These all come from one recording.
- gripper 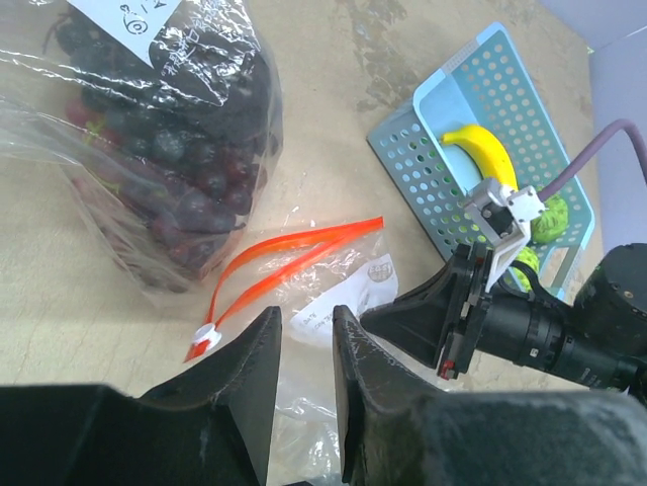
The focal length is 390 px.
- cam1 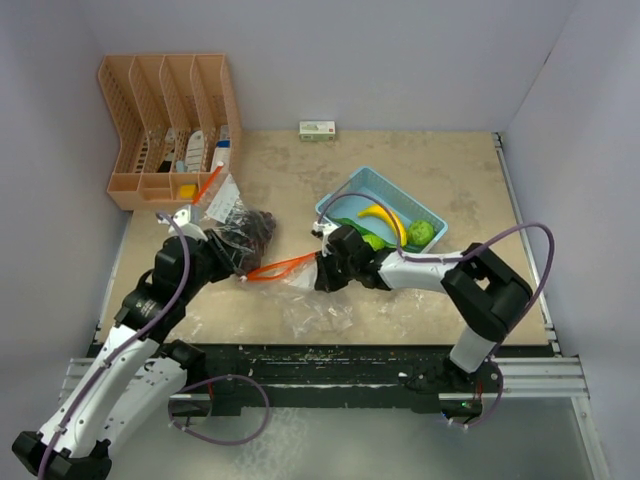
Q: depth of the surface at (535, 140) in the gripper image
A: 50.7 centimetres.
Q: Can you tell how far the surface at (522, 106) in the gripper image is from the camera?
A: 49.1 centimetres.
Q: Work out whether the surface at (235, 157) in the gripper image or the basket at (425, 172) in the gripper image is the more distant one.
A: The basket at (425, 172) in the gripper image.
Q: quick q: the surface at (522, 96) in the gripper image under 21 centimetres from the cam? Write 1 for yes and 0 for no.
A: 0
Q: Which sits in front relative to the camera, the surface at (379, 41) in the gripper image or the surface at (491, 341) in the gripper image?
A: The surface at (491, 341) in the gripper image.
